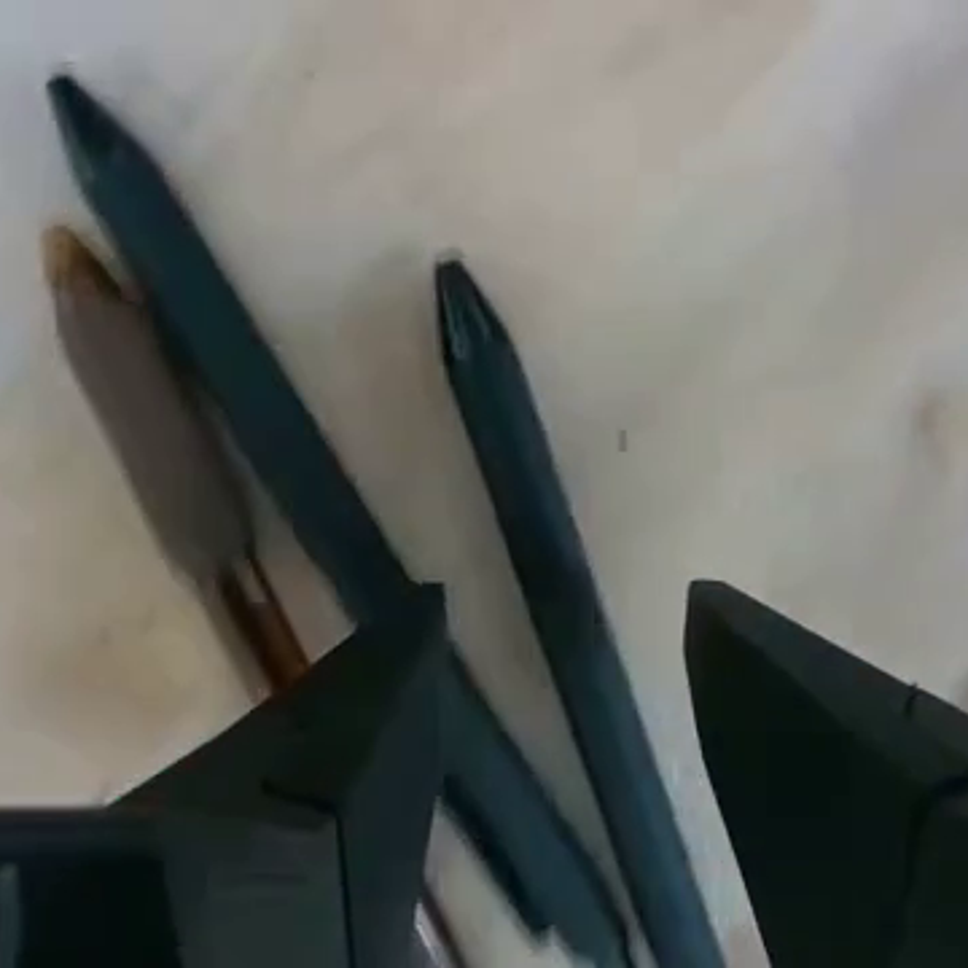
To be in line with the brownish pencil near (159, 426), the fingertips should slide 5.5cm to the left.
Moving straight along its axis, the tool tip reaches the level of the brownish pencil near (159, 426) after 1.2cm.
